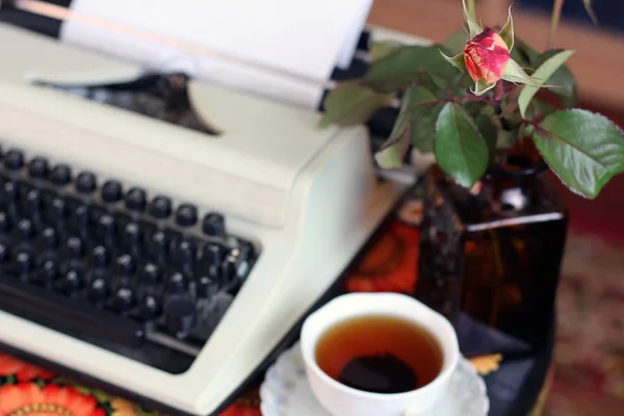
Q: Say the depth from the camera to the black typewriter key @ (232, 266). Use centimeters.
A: 74.3 cm
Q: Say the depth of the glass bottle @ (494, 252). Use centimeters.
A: 73.0 cm
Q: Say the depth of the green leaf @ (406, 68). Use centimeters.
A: 73.9 cm
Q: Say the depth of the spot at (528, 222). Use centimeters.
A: 72.2 cm
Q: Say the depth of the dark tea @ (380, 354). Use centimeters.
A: 71.3 cm
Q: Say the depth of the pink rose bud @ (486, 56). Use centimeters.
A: 58.5 cm
